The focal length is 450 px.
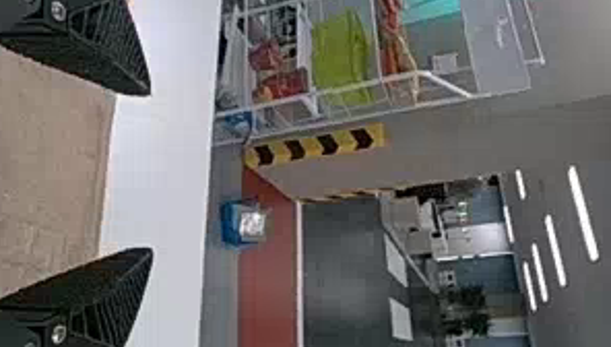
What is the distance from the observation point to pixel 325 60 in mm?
1773

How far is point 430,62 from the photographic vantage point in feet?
7.838

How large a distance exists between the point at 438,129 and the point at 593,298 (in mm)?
5319

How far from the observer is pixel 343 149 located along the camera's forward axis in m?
2.411

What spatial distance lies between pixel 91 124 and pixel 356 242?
4.772 meters

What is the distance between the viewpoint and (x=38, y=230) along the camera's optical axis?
0.372m

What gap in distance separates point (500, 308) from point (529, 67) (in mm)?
12050

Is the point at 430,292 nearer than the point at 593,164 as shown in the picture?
No

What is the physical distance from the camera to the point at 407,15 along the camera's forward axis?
254.0 cm

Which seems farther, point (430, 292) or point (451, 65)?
point (430, 292)

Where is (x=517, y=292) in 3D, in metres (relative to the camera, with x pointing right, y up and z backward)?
(5.919, -3.322, -12.398)

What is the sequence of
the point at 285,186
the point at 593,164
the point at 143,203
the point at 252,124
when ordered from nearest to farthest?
the point at 143,203 → the point at 252,124 → the point at 285,186 → the point at 593,164

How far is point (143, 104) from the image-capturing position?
1.698ft

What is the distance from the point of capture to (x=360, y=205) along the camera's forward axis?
5.538m

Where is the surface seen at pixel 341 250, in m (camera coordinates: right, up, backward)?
(0.357, -0.764, -4.436)

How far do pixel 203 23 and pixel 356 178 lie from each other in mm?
2235

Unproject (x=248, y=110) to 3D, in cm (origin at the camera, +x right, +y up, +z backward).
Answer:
(-22.8, 25.4, -181.1)

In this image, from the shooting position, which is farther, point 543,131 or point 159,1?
point 543,131

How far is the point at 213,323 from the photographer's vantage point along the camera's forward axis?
2067 millimetres

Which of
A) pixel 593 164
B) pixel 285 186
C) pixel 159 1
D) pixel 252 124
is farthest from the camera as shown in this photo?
pixel 593 164

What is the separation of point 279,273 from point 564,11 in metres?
2.199

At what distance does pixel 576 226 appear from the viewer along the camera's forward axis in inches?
248.94

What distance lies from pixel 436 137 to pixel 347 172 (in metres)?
0.618
